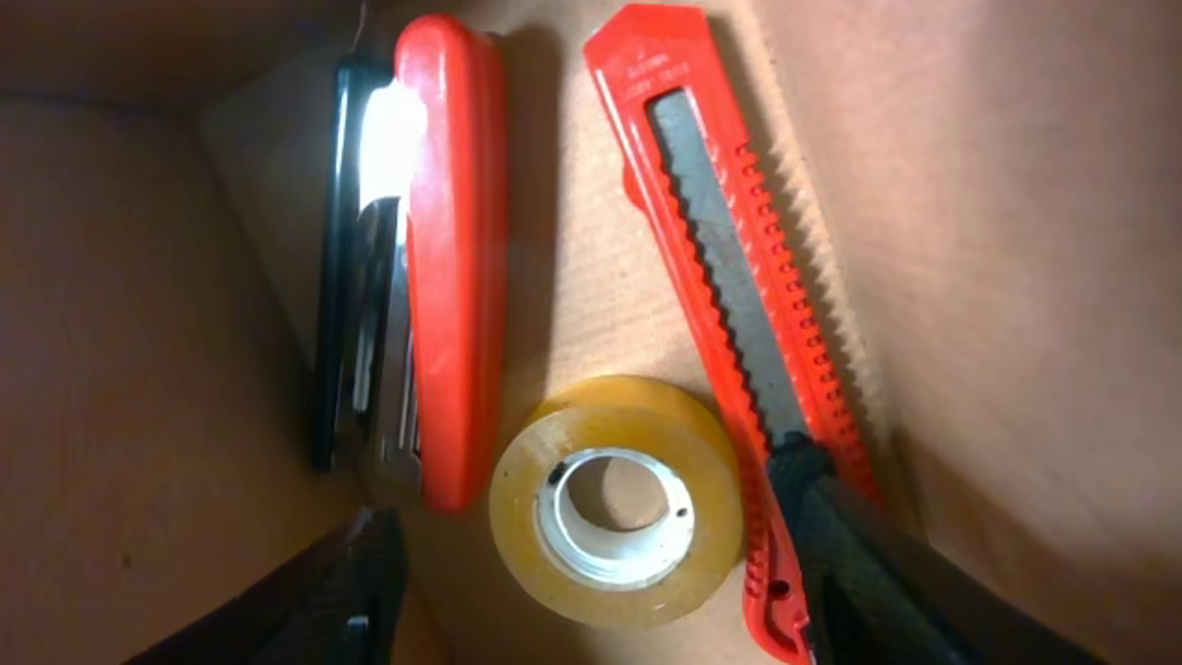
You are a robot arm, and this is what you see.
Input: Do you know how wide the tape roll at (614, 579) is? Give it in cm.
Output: The span of the tape roll at (614, 579) from edge to edge is 5.5 cm.
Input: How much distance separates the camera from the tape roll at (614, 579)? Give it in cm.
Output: The camera depth at the tape roll at (614, 579) is 13.6 cm.
